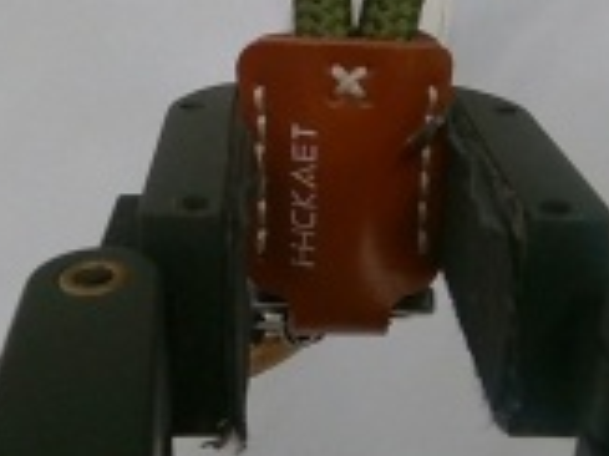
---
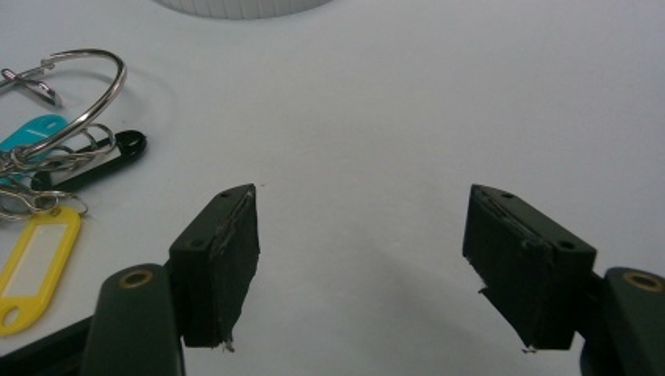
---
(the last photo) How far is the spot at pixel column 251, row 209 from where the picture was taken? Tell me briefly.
3.5 inches or so.

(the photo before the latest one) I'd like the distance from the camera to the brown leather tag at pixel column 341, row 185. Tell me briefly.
About 4.0 inches.

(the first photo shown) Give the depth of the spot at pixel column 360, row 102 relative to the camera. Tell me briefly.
Depth: 3.8 inches.

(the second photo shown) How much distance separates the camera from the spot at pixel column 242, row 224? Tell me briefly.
Roughly 3.2 inches.

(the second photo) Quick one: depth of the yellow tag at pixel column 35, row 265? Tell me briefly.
Depth: 4.9 inches.

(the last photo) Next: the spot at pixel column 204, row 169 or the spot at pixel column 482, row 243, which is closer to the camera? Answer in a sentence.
That's the spot at pixel column 482, row 243.

